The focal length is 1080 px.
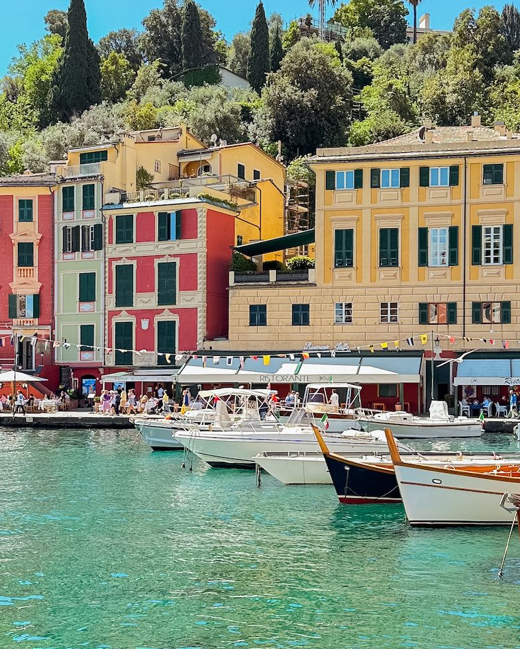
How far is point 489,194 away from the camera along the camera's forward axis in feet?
182

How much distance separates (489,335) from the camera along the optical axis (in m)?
55.0

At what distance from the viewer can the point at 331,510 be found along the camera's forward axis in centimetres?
3104

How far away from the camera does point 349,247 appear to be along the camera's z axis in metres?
57.6

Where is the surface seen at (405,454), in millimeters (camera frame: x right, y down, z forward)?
(4508, 4024, 33479)

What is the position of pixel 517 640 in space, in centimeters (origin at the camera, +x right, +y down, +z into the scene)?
(429, 526, 1815)

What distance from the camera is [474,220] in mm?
55719

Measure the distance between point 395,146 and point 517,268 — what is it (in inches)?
368

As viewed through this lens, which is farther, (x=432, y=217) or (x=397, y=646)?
(x=432, y=217)

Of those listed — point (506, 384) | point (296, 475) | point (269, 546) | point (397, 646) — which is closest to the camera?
point (397, 646)

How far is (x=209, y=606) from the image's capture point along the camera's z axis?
67.3 ft

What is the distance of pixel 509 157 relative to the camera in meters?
55.0

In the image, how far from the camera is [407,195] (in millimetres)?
56771

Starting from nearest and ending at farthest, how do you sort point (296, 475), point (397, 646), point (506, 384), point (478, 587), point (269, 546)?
1. point (397, 646)
2. point (478, 587)
3. point (269, 546)
4. point (296, 475)
5. point (506, 384)

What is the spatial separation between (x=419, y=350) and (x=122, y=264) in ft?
59.9

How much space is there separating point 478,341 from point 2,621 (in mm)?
39056

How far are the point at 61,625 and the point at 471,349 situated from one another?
126ft

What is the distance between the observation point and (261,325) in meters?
58.4

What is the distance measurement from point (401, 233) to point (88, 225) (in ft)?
62.1

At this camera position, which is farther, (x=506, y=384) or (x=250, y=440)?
(x=506, y=384)

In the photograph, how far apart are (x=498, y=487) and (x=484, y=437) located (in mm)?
20194

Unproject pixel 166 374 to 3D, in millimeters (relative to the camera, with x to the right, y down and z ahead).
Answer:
(-4990, 2676, 57956)

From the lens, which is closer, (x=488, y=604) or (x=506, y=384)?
(x=488, y=604)
